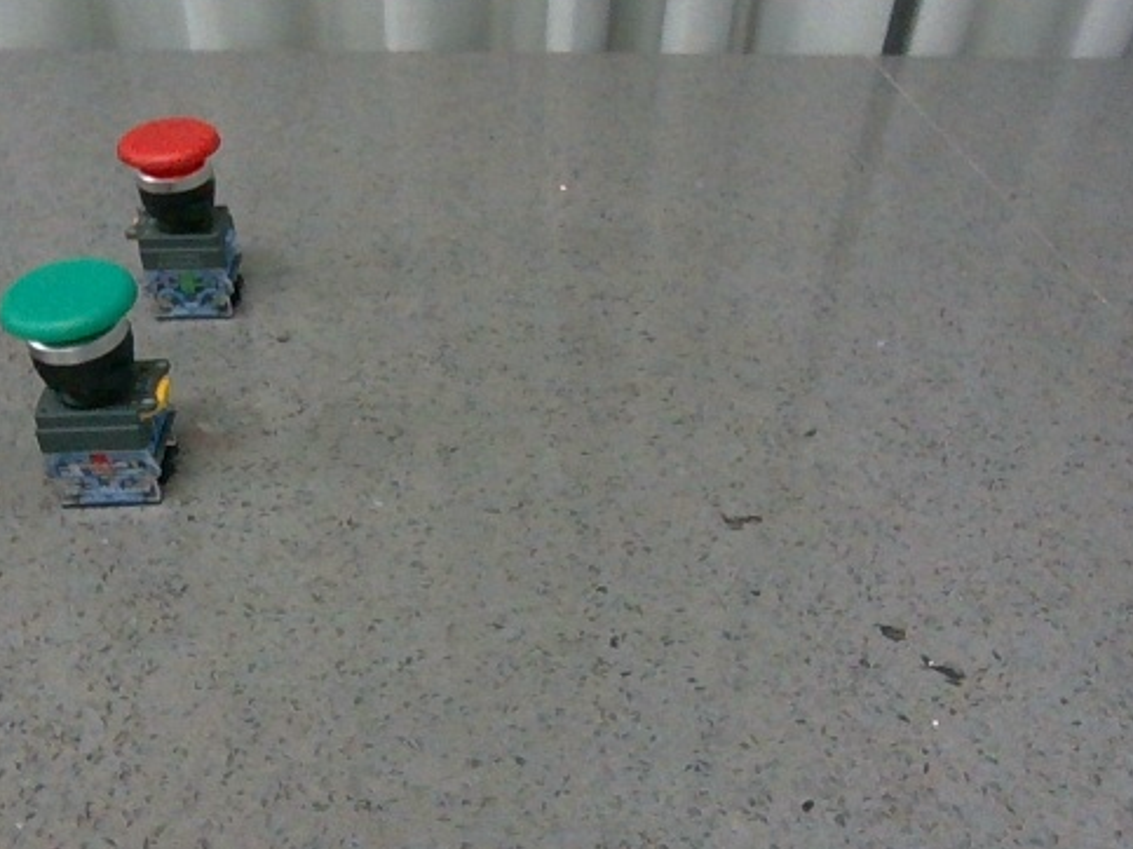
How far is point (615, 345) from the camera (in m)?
0.37
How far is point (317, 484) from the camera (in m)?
0.31
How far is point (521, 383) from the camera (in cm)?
35.3
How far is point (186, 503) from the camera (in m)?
0.30
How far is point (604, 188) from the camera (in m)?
0.49
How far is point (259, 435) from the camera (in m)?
0.33
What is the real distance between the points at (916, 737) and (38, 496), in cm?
26.9
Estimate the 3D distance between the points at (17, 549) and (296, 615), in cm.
9.4
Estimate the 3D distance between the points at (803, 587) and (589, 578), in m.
0.06
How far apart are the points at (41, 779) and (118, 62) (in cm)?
51.3
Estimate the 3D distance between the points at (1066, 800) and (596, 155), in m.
0.37
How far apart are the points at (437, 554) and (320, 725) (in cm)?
6.3
